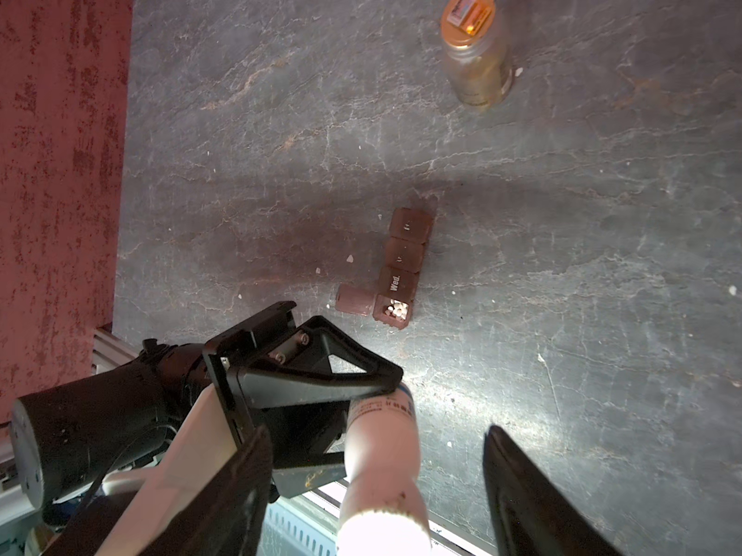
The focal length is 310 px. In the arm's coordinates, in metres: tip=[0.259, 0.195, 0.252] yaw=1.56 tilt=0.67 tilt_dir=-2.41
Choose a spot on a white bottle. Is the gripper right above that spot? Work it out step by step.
White bottle: at (383, 520)
Going straight down, the gripper lands at: (485, 326)
Gap right in the image ≈ 0.001 m
Gap up in the image ≈ -0.023 m
Image right, in the arm's axes = (cos(yaw), sin(yaw)) = (cos(1.56), sin(1.56)) = (0.011, 1.000)
Image up, in the arm's axes = (-sin(yaw), cos(yaw)) = (-1.000, 0.011)
Move = gap right × image right + gap up × image up = 0.001 × (0.011, 1.000) + (-0.023) × (-1.000, 0.011) = (0.023, 0.001) m
New position = tip + move = (0.259, 0.195) + (0.023, 0.001) = (0.282, 0.196) m
Distance to move = √(0.023² + 0.001²) = 0.023 m
Lined up (within 0.02 m)? 0.023 ≥ 0.02, so no
